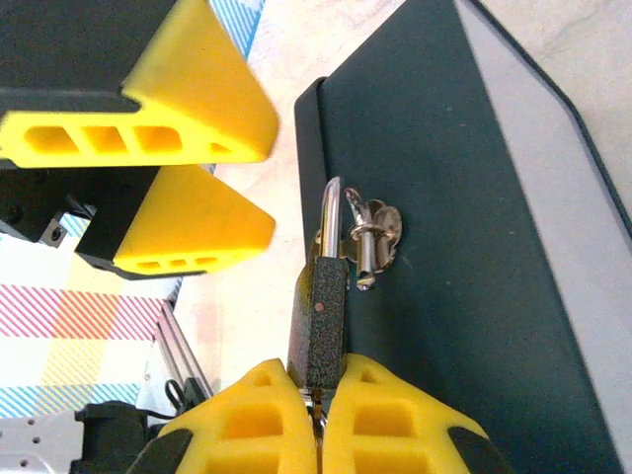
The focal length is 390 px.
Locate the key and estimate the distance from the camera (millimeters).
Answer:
[316, 400], 75 millimeters

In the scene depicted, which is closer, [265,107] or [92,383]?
[265,107]

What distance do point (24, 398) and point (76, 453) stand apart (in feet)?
1.285

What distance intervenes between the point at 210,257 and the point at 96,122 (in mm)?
91

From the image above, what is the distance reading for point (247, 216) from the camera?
16.3 centimetres

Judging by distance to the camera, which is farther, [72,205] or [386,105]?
[72,205]

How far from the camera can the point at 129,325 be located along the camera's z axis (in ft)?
2.256

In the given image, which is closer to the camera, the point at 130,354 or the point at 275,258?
the point at 275,258

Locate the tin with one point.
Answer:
(444, 247)

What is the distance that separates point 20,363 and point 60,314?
9.8 centimetres

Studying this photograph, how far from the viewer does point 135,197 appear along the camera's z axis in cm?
16.2

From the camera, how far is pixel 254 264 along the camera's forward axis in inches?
17.79

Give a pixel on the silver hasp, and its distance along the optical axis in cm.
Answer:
(379,231), 11.6 cm

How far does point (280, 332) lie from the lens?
0.380m

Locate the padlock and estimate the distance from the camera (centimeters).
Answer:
(321, 316), 8.5 centimeters

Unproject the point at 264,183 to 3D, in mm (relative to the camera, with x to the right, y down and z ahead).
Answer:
(-57, -67, 470)

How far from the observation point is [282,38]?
19.92 inches

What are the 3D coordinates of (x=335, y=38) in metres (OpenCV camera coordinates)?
(0.025, -0.209, 0.402)

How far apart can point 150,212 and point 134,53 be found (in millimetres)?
94

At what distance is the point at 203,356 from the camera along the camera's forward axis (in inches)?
20.43

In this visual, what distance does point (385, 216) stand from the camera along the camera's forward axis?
12.0 cm
